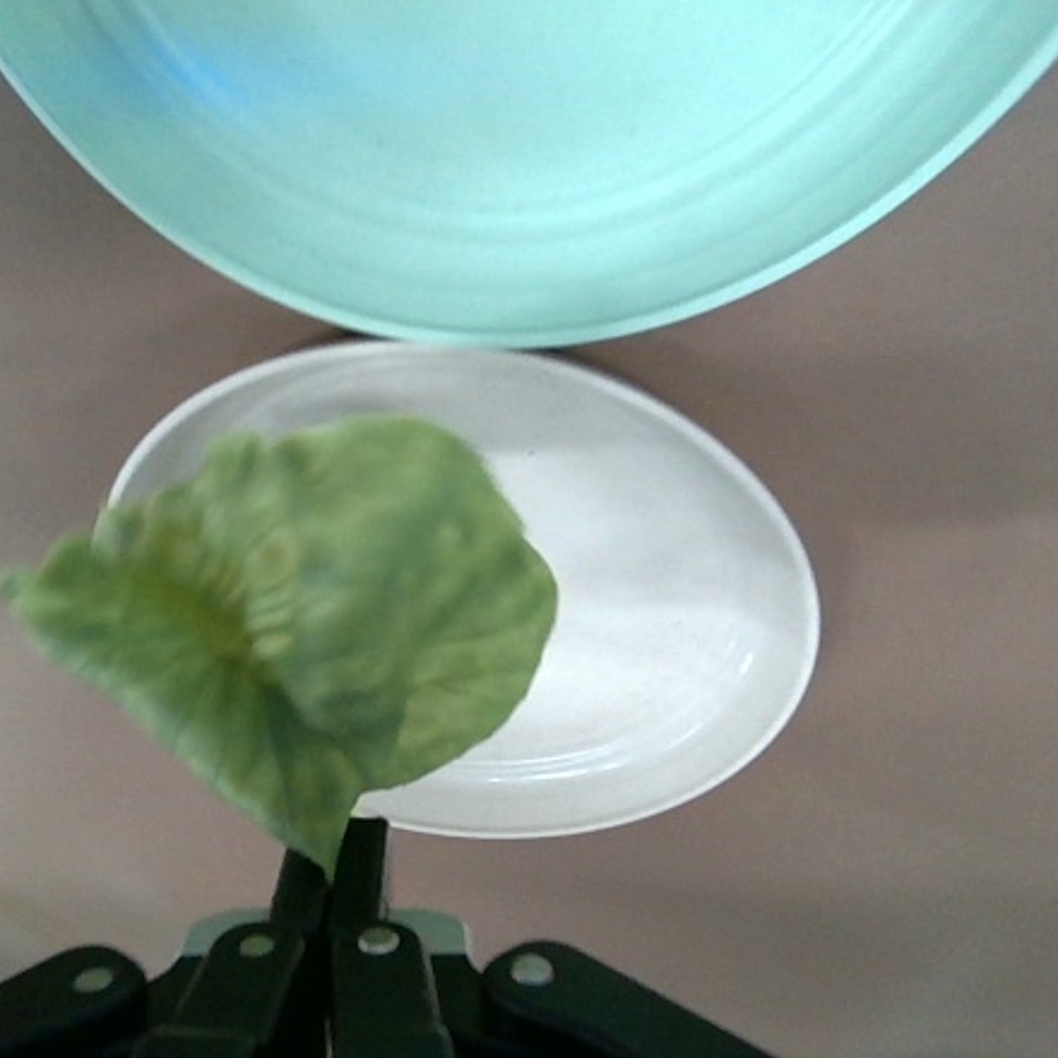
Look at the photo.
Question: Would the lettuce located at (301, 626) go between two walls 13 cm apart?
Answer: Yes.

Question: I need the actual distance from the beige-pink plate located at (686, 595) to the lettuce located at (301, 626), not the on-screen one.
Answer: 15.1 cm.

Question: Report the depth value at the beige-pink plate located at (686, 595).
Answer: 26.0 cm.

